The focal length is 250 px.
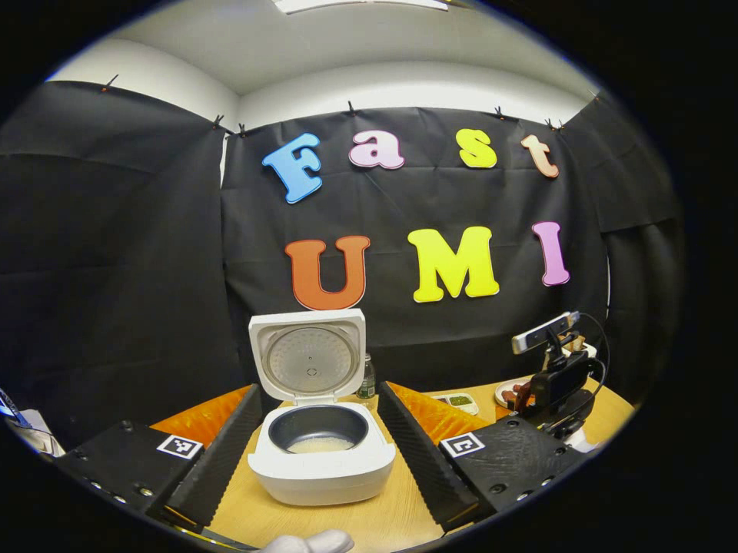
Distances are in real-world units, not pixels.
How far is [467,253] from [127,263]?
1091 millimetres

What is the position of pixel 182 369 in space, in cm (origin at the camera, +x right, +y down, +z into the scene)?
(-58.0, 34.3, 56.3)

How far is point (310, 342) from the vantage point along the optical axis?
0.455 metres

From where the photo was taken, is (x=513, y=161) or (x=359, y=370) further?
(x=513, y=161)

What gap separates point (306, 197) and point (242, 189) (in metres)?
0.282

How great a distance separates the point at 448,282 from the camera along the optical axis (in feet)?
2.725

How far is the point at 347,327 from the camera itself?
454mm

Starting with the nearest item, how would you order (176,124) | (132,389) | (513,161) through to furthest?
(132,389) < (176,124) < (513,161)

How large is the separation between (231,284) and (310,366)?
22.92 inches

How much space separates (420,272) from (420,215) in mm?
230

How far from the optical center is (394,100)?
0.945 metres

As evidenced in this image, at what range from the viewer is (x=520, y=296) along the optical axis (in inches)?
32.16

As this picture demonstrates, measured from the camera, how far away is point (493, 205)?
0.844 metres

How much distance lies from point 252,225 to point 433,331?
2.656 ft

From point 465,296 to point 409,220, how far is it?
36.5 centimetres

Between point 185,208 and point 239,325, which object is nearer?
point 185,208

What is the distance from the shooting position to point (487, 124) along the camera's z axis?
853 millimetres

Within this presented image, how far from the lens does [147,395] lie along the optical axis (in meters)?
0.409

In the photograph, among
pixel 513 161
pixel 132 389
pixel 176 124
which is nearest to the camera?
pixel 132 389

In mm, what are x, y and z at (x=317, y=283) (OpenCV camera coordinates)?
(-178, 29, 845)

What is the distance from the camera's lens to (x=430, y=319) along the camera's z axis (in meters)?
0.827

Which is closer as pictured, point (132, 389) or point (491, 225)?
point (132, 389)

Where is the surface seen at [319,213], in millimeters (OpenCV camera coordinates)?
(-176, -265, 859)
